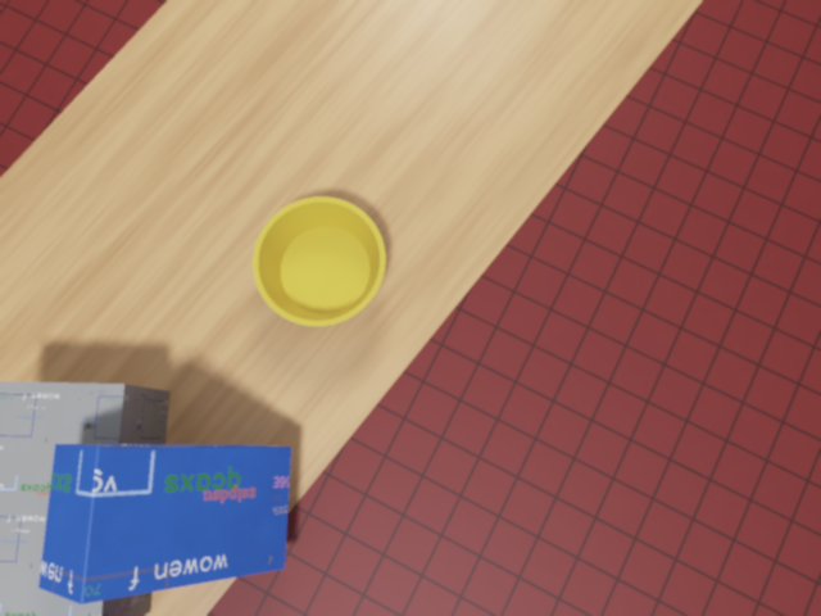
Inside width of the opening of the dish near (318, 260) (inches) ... 2.5
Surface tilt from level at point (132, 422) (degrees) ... 90
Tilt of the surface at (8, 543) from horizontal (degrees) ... 0
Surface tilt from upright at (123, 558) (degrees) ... 38
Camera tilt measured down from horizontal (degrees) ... 79
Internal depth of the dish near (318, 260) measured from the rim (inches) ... 0.8
